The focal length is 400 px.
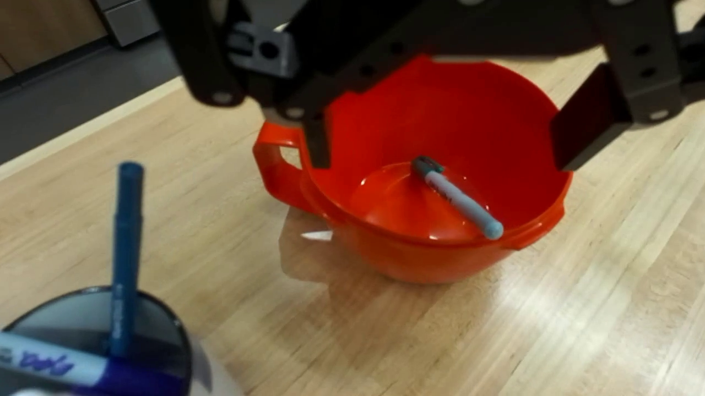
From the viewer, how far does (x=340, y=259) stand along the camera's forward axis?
0.280 metres

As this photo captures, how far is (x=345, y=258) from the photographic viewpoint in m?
0.281
